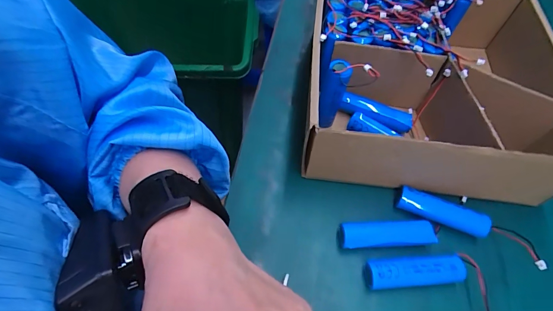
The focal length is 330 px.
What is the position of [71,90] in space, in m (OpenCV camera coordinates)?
(-0.121, -0.038, 0.195)

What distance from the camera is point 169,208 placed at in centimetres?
18.5

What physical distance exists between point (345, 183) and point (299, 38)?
0.189 meters

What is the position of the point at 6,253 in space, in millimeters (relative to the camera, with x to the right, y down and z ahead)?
(-125, 45, 153)

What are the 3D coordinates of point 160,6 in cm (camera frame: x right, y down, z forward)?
(-28.7, -36.9, 81.6)

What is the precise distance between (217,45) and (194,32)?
67 millimetres

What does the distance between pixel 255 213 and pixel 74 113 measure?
14.1cm

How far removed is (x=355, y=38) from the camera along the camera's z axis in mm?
270

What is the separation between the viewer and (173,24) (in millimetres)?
861

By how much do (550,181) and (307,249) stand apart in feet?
0.598

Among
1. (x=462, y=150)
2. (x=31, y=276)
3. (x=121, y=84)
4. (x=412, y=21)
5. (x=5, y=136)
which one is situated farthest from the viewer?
(x=412, y=21)

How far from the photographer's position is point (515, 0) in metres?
0.322

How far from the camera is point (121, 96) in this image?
9.30 inches

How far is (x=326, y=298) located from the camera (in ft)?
0.763

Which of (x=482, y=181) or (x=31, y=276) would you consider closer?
(x=31, y=276)

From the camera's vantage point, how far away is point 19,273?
156mm

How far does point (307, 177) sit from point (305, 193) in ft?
0.044

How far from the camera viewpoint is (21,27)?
6.63 inches

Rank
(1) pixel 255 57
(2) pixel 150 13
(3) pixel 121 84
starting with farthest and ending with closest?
(1) pixel 255 57
(2) pixel 150 13
(3) pixel 121 84

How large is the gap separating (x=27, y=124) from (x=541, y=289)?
0.359 meters

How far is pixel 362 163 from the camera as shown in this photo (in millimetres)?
249

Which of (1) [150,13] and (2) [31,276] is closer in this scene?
(2) [31,276]

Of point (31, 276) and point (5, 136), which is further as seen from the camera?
point (5, 136)
